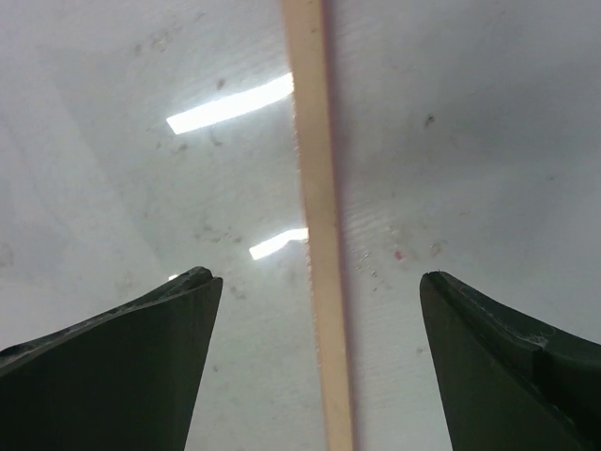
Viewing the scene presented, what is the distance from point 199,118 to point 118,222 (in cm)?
8.5

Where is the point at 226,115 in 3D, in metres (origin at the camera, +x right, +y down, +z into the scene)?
(-0.038, -0.058, 0.215)

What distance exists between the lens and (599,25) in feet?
0.55

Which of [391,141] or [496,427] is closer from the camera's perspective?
[496,427]

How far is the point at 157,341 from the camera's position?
0.329 ft

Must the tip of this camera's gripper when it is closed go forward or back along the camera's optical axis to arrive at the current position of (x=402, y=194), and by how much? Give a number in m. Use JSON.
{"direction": "forward", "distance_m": 0.064}

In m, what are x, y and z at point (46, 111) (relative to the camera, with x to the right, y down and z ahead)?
(-0.141, -0.063, 0.233)

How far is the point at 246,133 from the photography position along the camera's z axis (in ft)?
0.71

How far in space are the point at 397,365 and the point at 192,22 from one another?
0.23m

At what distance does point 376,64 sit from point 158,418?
0.557 ft

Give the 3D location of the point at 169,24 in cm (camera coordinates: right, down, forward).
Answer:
(-6.4, -9.9, 20.4)

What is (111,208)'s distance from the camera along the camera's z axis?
0.25 m

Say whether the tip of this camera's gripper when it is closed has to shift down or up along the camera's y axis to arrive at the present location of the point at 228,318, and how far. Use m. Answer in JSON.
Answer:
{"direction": "down", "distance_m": 0.041}

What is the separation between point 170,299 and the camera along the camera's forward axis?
0.11m

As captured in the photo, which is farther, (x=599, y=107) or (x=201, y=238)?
(x=201, y=238)

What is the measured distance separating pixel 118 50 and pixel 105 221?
0.10 metres

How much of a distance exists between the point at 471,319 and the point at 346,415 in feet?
0.66

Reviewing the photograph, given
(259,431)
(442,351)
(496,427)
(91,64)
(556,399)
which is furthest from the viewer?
(259,431)

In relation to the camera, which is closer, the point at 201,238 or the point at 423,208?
the point at 423,208

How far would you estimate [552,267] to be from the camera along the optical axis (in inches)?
8.37

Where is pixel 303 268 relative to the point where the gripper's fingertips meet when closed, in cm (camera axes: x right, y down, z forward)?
(-0.4, 0.7, 9.2)

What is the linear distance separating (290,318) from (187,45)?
164 millimetres

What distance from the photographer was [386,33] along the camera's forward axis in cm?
18.7

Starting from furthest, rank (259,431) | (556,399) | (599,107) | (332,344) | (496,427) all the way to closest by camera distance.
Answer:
(259,431)
(332,344)
(599,107)
(496,427)
(556,399)

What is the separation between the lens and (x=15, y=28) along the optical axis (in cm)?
21.9

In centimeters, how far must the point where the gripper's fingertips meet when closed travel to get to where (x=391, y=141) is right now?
9.1

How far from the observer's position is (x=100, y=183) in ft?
0.80
